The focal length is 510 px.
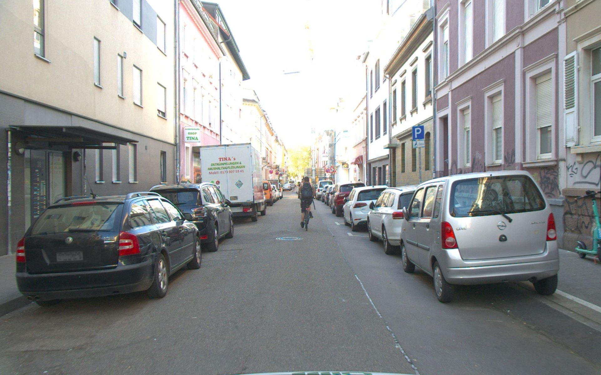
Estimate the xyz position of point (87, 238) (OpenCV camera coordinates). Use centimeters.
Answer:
(-267, 63, 620)

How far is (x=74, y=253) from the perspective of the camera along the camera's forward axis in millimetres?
6158

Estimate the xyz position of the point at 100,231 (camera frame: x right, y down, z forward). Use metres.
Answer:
(-2.55, 0.56, 6.27)

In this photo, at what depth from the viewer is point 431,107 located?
2193 cm

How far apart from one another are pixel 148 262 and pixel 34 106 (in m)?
7.38

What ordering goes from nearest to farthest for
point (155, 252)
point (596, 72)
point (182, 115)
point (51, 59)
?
point (155, 252), point (596, 72), point (51, 59), point (182, 115)

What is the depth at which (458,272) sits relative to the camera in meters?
6.49

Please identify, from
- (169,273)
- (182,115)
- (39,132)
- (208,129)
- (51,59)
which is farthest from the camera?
(208,129)

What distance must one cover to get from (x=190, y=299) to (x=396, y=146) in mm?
24539

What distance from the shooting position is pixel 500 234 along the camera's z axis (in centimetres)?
650

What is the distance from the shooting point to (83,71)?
1456 centimetres

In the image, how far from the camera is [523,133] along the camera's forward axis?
1285cm

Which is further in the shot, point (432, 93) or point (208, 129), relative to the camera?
point (208, 129)

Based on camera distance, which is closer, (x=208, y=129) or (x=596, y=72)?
(x=596, y=72)

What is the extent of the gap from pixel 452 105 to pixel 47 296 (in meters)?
15.7

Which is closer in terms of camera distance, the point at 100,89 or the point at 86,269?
the point at 86,269

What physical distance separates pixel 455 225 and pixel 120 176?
13808 millimetres

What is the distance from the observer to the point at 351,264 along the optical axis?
967 cm

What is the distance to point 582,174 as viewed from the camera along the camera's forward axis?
33.5ft

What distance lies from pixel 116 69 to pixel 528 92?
13.0m

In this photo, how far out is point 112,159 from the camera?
16.7 metres

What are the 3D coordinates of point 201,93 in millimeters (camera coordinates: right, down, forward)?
(-6555, -5491, 31980)

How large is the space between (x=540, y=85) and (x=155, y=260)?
396 inches
